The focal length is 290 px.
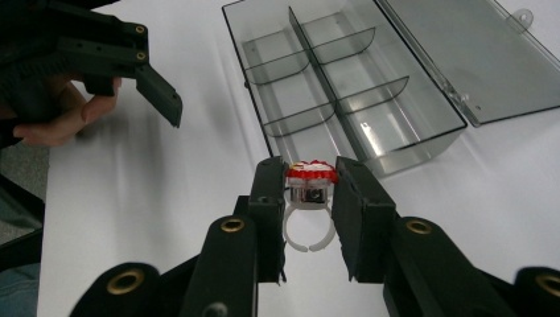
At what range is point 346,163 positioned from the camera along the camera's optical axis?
0.095 metres

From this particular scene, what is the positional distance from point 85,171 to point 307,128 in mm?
200

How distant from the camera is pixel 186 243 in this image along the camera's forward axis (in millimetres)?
215

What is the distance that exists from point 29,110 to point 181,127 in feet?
0.350

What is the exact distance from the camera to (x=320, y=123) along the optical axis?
0.242m

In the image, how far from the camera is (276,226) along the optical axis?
7.4cm

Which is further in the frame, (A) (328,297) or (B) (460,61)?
(B) (460,61)

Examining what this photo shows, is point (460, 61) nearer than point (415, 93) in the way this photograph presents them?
No

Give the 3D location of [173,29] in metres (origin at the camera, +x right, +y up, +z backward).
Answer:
(-0.118, 0.143, -0.317)

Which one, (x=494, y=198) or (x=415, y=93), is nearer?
(x=494, y=198)

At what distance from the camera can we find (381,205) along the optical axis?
71mm

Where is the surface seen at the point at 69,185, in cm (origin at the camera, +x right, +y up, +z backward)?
(-18.4, -2.4, -25.0)

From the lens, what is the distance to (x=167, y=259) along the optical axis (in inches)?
8.36

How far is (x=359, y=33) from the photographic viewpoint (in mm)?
248

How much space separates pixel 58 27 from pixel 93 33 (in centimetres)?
1.7

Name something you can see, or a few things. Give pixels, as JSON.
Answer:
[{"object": "clear smoky plastic compartment box", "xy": [342, 85]}, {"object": "white open plastic band", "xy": [288, 229]}]

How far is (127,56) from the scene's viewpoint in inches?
7.20

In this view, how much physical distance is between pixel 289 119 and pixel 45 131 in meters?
0.185
